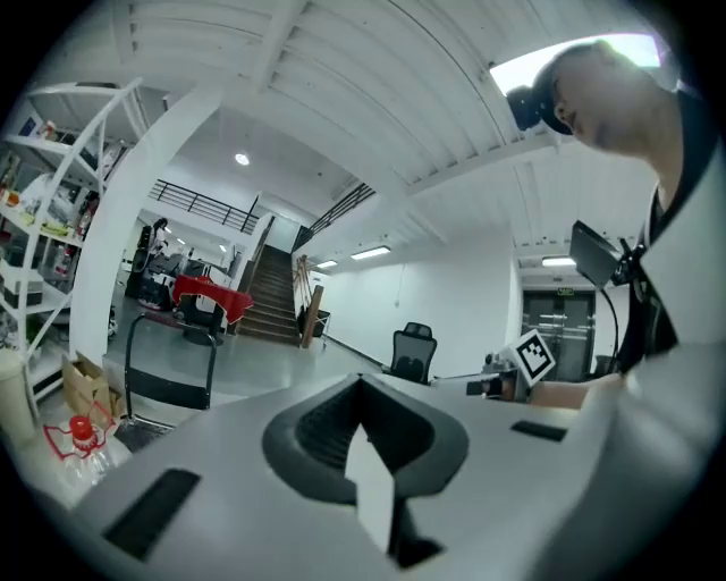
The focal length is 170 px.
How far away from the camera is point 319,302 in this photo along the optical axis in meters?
3.36

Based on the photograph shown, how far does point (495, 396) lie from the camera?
0.19 metres

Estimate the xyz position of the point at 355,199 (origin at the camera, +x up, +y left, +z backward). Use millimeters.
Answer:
(2067, 97, -3569)

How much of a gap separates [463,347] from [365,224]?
8.047 feet

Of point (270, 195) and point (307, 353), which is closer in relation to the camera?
point (307, 353)

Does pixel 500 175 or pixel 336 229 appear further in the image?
pixel 336 229

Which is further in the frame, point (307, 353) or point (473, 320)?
point (307, 353)

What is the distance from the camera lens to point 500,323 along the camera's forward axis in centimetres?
178.8

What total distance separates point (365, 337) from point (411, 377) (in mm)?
2069

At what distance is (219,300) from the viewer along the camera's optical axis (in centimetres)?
160.0

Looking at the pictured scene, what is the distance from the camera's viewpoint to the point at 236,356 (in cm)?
174.4

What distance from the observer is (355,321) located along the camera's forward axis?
13.750 feet

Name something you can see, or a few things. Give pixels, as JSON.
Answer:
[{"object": "green sign", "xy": [564, 293]}]

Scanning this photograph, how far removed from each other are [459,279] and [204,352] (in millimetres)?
3519

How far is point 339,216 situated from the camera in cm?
411.2

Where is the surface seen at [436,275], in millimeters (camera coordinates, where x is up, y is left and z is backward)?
(272, -1299, -2770)

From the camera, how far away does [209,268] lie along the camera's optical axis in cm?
234.8

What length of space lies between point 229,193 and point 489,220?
835.4cm
